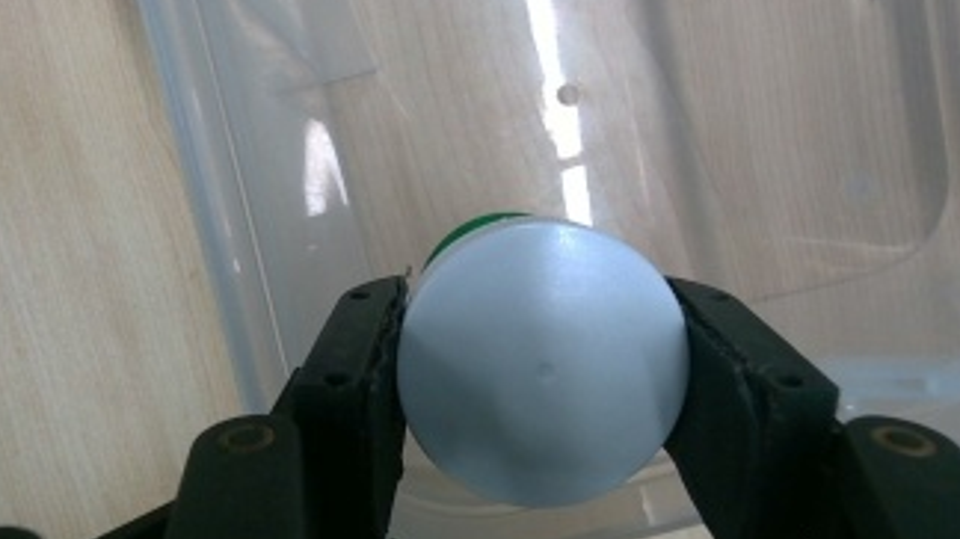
- width of the white cap seen at (540, 362) (cm): 4
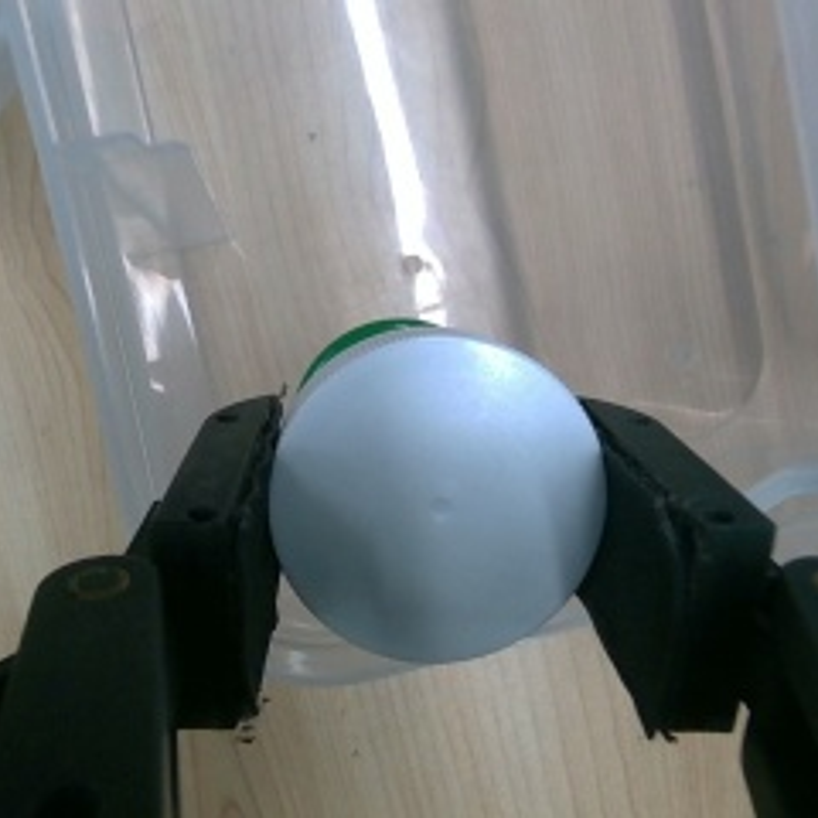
- width of the small round container seen at (434, 516) (cm): 4
